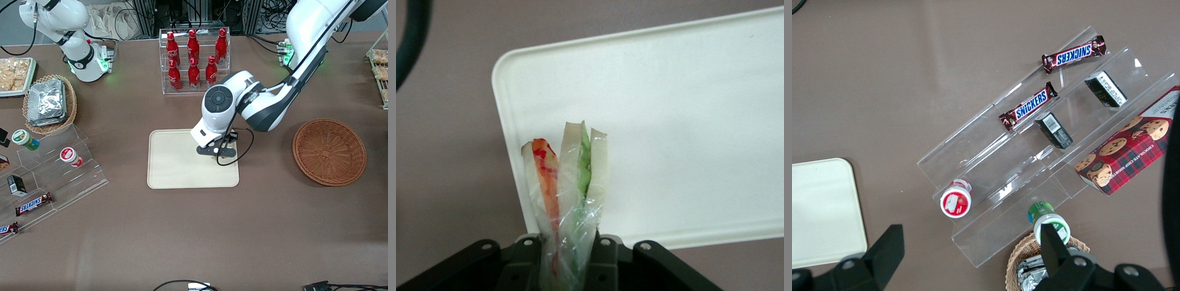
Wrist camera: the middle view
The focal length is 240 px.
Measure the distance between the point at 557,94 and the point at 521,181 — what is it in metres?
0.123

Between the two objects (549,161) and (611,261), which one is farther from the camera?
(549,161)

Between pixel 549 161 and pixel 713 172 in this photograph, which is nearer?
pixel 549 161

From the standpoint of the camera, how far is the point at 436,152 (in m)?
0.303

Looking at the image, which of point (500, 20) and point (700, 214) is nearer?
point (500, 20)

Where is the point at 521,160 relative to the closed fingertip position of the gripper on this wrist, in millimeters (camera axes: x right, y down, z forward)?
(-78, -37, 137)

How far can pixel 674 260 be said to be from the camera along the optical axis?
96 mm

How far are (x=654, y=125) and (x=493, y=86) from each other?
0.198 metres

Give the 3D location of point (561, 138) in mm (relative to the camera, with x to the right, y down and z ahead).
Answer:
(-38, -13, 291)

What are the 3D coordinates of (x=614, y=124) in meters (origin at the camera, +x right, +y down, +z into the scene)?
(0.028, -0.030, 0.286)

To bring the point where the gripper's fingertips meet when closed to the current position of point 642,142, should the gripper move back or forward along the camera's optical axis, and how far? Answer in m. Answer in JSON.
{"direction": "forward", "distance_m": 0.127}

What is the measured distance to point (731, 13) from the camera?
0.255m

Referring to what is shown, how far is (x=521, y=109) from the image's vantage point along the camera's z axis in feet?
0.930

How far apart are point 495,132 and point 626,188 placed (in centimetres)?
18.1

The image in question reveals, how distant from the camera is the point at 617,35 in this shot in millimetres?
262

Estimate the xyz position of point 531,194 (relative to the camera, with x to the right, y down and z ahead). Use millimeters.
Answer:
(-34, 26, 133)

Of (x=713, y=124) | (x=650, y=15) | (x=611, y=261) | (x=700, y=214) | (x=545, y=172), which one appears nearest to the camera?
(x=611, y=261)

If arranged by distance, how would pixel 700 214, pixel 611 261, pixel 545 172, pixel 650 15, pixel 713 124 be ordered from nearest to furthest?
1. pixel 611 261
2. pixel 545 172
3. pixel 650 15
4. pixel 713 124
5. pixel 700 214

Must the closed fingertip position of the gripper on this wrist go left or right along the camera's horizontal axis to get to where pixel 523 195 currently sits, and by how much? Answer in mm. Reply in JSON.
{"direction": "left", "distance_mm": 78}

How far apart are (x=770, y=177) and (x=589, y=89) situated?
0.254 meters

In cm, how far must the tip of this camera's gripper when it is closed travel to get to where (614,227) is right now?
17.0

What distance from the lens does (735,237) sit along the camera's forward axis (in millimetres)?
318

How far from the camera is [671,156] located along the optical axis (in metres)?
0.294

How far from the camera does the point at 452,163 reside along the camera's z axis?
306mm

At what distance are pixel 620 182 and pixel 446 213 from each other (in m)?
0.245

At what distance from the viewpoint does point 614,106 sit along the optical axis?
0.281 meters

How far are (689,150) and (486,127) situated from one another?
0.835 feet
